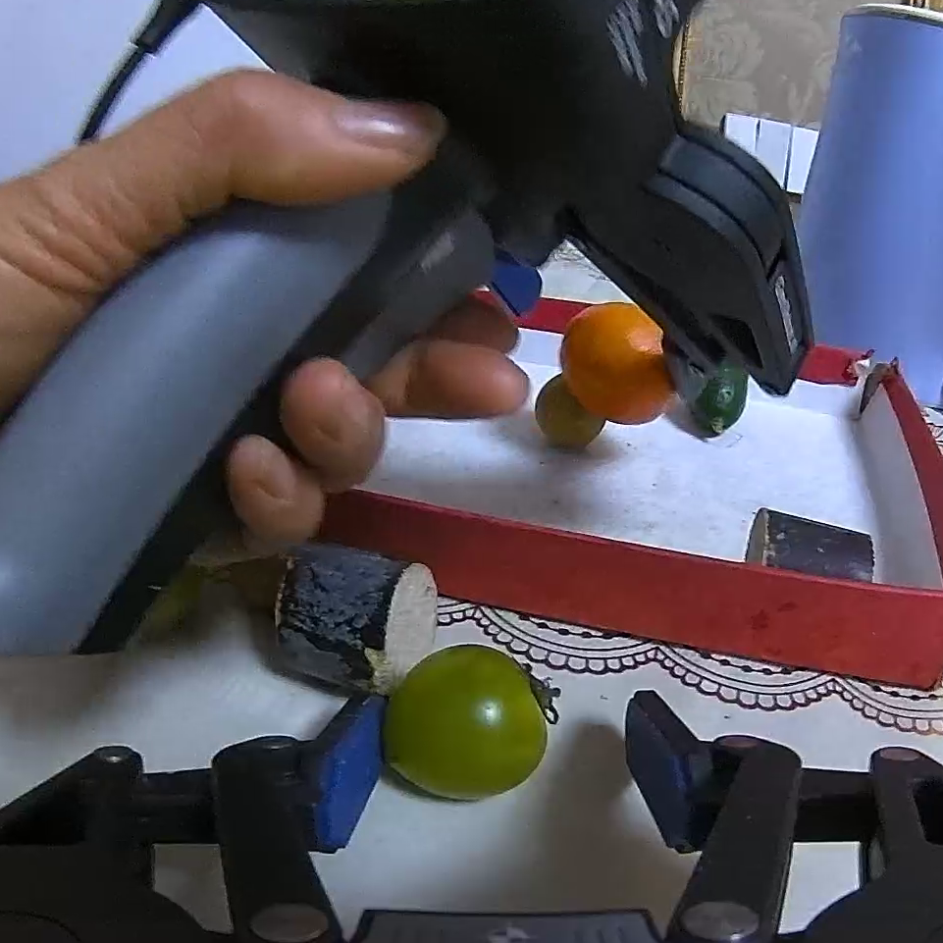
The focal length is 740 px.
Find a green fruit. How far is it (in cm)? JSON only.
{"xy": [462, 720], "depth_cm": 14.6}
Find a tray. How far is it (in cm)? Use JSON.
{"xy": [637, 491], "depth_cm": 27.1}
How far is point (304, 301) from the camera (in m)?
0.102
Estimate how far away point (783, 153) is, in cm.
80.2
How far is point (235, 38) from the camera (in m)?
0.865
